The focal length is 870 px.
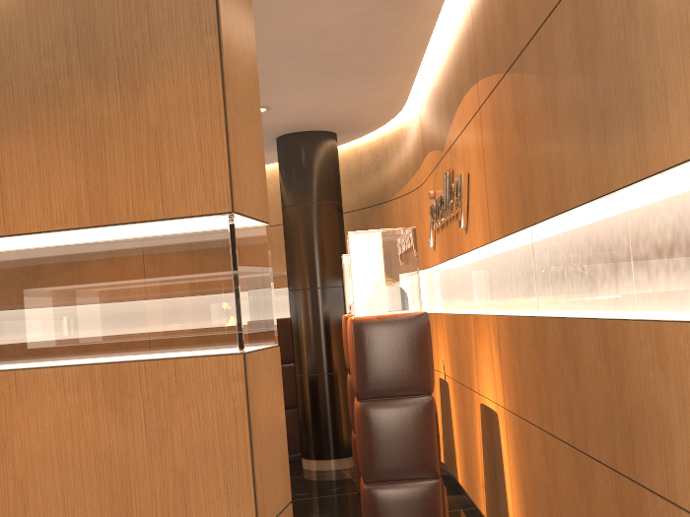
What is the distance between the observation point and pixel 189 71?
8.33ft

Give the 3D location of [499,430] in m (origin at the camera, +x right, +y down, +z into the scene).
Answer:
(0.89, 0.99, 5.01)

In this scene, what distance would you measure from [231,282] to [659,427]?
1.30 metres

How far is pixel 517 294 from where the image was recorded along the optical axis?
14.1 feet

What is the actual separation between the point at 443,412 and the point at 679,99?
222 inches

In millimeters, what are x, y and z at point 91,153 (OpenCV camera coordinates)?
(-751, -312, 2580)

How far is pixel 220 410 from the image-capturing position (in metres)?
2.48

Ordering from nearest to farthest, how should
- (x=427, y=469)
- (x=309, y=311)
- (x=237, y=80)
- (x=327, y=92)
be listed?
(x=237, y=80)
(x=427, y=469)
(x=327, y=92)
(x=309, y=311)

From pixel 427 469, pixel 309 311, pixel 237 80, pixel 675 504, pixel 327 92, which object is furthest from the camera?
pixel 309 311

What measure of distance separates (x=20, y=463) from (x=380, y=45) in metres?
4.18

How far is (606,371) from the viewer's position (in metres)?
2.97

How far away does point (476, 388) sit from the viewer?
18.7 ft

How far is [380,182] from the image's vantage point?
901cm

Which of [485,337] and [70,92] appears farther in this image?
[485,337]

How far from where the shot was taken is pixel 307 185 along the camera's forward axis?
855 cm

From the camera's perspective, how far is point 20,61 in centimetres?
263

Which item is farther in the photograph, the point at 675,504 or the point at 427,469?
the point at 427,469

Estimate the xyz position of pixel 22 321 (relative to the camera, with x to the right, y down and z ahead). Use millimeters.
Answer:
(-973, 190, 2601)

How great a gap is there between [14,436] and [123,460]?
356 millimetres

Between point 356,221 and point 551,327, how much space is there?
588 centimetres

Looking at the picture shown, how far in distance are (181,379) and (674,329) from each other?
137 centimetres

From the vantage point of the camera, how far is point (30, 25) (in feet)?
8.63

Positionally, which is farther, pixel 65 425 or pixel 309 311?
pixel 309 311
